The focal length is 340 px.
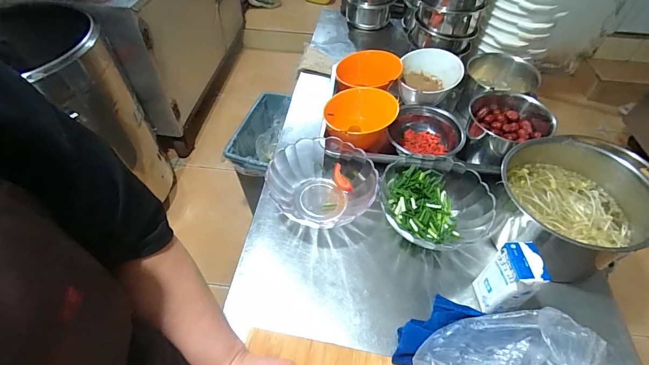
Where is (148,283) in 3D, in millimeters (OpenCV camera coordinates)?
(-185, 106, 353)

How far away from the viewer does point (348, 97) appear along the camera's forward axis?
28.04 inches

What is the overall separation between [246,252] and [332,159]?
272mm

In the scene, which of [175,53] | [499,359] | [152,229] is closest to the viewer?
[152,229]

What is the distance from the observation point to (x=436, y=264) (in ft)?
1.902

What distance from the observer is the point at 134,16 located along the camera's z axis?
135.1 cm

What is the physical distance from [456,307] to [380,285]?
4.63 inches

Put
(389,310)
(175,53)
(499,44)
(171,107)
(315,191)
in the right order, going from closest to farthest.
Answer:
(389,310) → (315,191) → (499,44) → (171,107) → (175,53)

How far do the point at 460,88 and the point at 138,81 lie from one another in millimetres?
1391

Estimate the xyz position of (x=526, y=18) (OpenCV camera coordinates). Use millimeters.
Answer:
(477, -388, 793)

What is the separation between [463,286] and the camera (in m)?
0.554

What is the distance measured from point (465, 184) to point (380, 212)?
0.173m

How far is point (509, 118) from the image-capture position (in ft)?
2.391

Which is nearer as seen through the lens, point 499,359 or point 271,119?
point 499,359

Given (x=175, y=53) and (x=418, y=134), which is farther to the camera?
(x=175, y=53)

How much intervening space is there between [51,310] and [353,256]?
43.0 centimetres

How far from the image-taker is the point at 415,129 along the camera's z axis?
77.0cm

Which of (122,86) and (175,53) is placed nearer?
(122,86)

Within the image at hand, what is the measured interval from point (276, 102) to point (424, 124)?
81.4cm

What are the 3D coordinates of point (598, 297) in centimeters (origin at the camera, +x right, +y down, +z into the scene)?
(43.5, 18.3, 53.2)

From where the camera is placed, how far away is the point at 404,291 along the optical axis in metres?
0.543

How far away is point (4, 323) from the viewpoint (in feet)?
0.607

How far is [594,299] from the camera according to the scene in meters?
0.532
